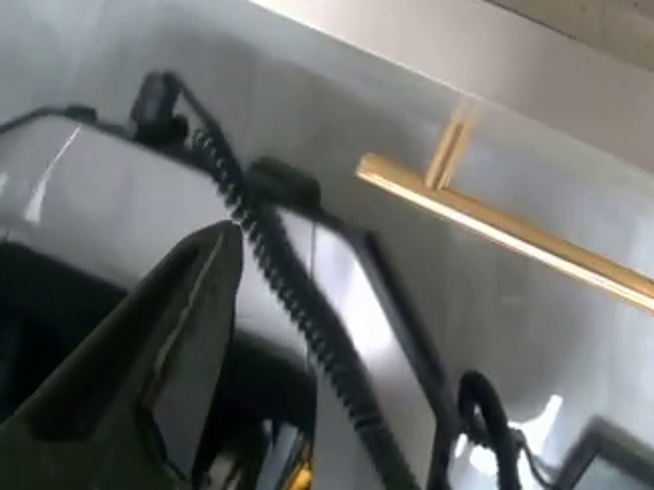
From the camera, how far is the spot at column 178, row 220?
48.2cm
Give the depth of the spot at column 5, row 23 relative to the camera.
80.4cm
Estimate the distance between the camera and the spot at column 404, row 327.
46.3cm
